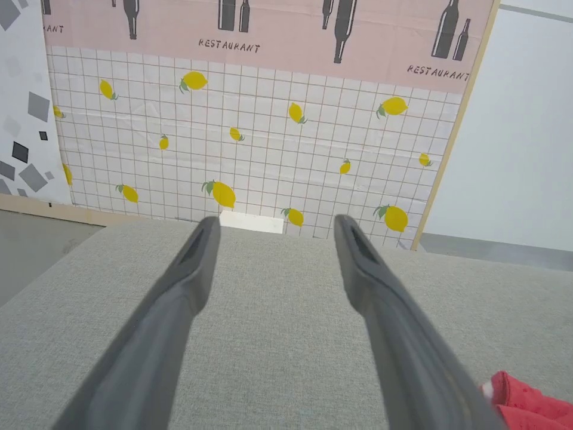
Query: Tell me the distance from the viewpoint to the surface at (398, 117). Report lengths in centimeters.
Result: 87.5
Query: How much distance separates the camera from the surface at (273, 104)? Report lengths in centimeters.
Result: 86.5
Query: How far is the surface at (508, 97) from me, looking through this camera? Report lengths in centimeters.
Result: 101.2
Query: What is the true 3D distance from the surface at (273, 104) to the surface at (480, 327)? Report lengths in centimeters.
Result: 74.3
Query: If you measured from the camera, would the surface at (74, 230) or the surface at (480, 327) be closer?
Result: surface at (480, 327)
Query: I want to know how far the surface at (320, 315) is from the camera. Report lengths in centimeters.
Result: 32.9
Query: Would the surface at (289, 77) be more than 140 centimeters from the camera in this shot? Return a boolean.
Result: False
